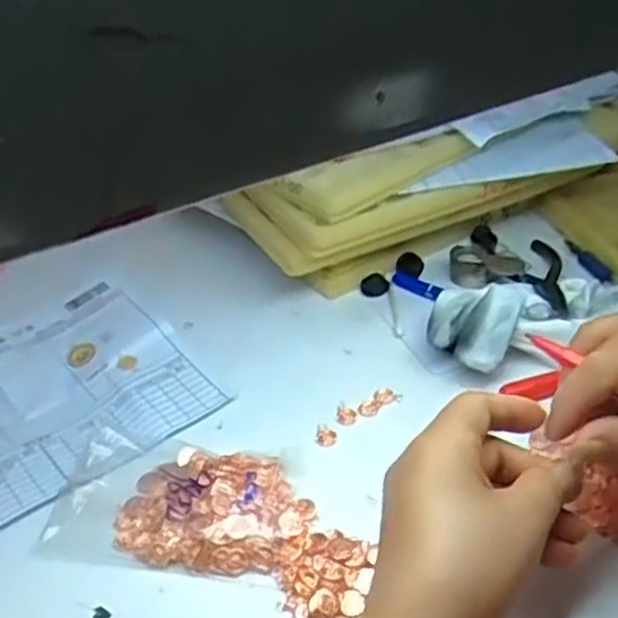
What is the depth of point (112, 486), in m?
0.376
